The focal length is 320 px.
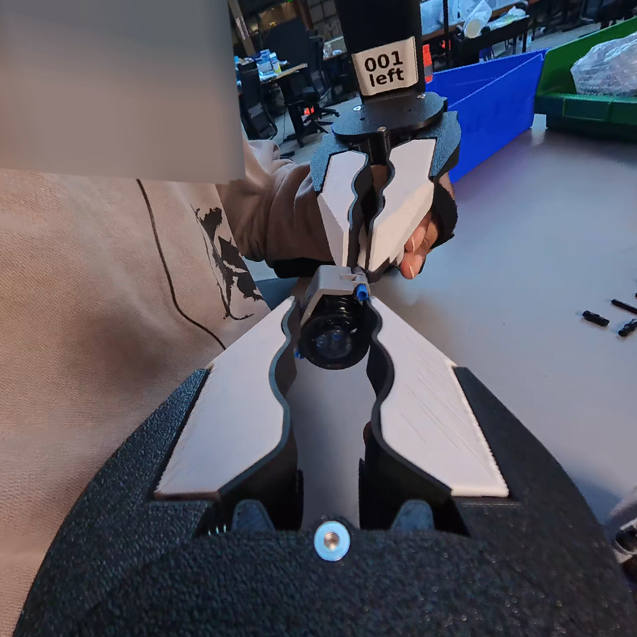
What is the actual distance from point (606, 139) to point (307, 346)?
1.834 ft

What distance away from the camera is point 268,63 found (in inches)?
162.23

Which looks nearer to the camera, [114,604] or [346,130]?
[114,604]

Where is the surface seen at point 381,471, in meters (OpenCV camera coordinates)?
(0.015, 0.035, 0.072)

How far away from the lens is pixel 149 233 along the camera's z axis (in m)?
0.225

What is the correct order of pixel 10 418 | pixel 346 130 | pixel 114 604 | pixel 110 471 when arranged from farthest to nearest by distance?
pixel 346 130, pixel 10 418, pixel 110 471, pixel 114 604

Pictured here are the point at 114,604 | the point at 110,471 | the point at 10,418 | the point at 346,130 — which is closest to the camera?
the point at 114,604

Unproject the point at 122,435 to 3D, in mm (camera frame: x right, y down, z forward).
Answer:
(-104, 63, 176)

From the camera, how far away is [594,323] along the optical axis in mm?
220

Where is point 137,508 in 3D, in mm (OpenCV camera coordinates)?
(-33, 35, 60)

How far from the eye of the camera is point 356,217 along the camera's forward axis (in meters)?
0.176

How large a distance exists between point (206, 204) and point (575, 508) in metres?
0.322

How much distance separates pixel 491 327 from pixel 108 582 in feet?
0.864

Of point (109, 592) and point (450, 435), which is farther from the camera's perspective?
point (450, 435)

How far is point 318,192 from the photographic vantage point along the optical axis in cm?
19.1

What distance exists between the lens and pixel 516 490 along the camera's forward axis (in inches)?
2.33

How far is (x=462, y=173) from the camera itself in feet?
1.574

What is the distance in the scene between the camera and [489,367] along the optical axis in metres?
0.221

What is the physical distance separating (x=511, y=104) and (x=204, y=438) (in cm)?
61.8

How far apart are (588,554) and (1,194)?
0.756 feet

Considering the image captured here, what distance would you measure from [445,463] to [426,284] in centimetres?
27.3

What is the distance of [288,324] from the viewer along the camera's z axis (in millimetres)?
118

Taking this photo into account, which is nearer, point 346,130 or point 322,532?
point 322,532
